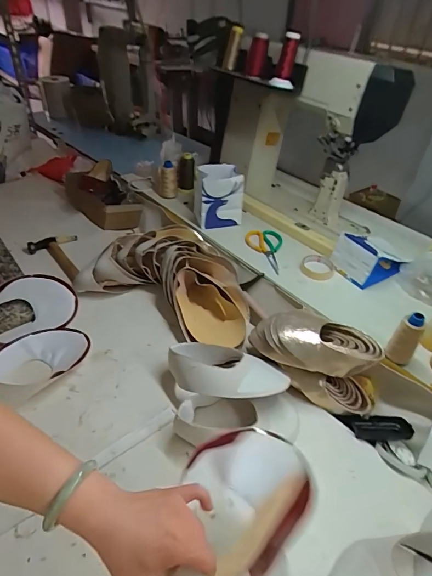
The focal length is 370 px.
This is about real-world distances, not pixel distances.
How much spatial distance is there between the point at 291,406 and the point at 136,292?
490 mm

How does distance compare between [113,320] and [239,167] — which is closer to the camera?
[113,320]

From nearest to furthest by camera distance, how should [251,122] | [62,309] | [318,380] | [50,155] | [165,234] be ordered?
1. [318,380]
2. [62,309]
3. [165,234]
4. [251,122]
5. [50,155]

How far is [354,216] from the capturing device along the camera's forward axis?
3.943 ft

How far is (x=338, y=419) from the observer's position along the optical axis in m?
0.742

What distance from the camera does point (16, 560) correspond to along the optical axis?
1.770ft

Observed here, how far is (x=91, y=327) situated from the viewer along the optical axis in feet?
2.934

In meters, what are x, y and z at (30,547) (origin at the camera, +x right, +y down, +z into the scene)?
(-0.273, 0.382, 0.552)

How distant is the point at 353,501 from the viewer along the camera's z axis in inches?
24.74

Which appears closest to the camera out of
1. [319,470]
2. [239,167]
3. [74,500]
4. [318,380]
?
[74,500]

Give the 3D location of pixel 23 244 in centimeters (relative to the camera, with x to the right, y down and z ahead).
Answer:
(-58.5, -13.2, 113.8)

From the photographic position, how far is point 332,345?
728 millimetres

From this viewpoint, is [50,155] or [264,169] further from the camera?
[50,155]

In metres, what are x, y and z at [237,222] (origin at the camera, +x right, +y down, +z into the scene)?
(0.064, -0.199, 1.138)

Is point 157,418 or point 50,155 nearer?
point 157,418

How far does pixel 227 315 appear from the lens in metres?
0.896

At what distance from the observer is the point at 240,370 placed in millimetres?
702

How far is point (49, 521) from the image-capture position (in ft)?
1.096

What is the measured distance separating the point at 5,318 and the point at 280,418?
2.159 feet

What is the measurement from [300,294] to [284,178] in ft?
2.123

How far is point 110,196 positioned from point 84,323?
1.634 ft

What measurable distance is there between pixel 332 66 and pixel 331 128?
14.8cm

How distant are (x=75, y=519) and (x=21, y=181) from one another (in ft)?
4.454
